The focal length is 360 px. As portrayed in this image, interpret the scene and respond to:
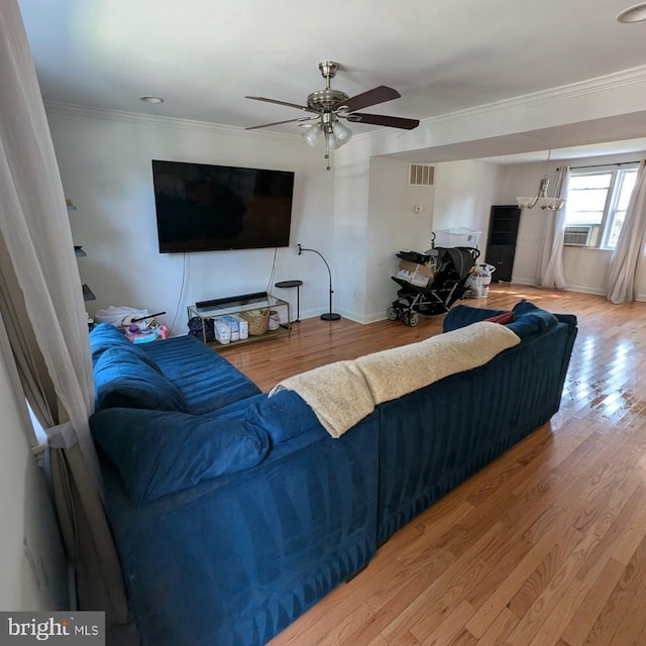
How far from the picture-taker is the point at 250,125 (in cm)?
379

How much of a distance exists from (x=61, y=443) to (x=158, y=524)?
443 millimetres

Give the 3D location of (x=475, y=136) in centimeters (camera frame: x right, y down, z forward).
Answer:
(138, -168, 321)

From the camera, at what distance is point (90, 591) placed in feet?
4.16

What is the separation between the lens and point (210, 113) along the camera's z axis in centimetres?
332

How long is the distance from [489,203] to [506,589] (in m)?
7.33

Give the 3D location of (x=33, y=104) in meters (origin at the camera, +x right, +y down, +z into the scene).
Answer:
(-0.83, -0.63, 1.03)

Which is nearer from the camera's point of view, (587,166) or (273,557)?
(273,557)

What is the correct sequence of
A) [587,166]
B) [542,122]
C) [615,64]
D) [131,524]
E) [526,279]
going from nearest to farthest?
[131,524] < [615,64] < [542,122] < [587,166] < [526,279]

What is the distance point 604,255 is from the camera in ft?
20.6

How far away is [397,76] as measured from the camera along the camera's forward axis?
7.99 feet

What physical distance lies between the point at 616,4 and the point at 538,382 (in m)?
1.91

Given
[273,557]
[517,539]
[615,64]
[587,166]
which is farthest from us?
[587,166]

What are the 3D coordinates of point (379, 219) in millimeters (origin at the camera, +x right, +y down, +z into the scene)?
(722, -1334, 4598)

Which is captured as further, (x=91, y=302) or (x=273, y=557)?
(x=91, y=302)

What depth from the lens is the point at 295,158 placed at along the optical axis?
14.4ft

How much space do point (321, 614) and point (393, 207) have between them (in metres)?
4.35

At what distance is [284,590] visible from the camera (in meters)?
1.27

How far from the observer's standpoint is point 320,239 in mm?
4887

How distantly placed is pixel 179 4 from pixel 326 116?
908 mm

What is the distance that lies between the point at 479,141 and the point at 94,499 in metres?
3.82

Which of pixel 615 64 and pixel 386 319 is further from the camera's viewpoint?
pixel 386 319

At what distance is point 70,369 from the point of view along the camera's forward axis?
1.10 meters
